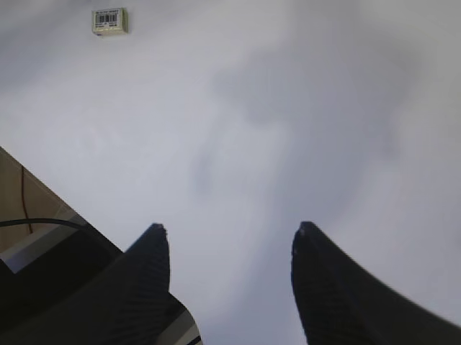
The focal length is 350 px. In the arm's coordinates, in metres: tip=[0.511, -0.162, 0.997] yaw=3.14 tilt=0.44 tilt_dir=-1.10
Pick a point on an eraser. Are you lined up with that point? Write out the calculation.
Eraser: pixel (109, 20)
Spot straight below the gripper: (271, 178)
Error right in the picture ≈ -0.158 m
Error up in the picture ≈ 0.154 m
Picture right, in the arm's axes = (cos(yaw), sin(yaw)) = (cos(3.14), sin(3.14)) = (-1.000, 0.002)
Picture up, in the arm's axes = (-sin(yaw), cos(yaw)) = (-0.002, -1.000)
Move = error right * picture right + error up * picture up = -0.158 * (-1.000, 0.002) + 0.154 * (-0.002, -1.000) = (0.158, -0.154) m
Goal = tip + move = (0.511, -0.162) + (0.158, -0.154) = (0.669, -0.316) m
Length of the move = sqrt(0.158^2 + (-0.154)^2) = 0.221 m
Lined up (within 0.02 m)? 0.221 >= 0.02, so no
